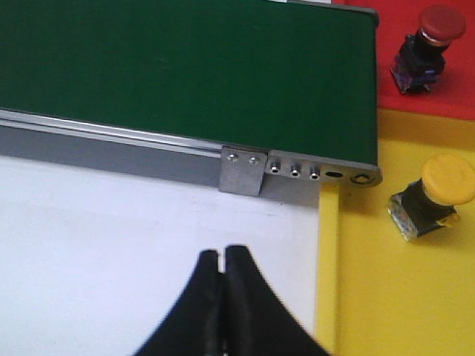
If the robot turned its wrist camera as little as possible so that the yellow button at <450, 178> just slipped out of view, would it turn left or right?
Left
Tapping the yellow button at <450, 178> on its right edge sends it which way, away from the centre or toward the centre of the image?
Toward the centre
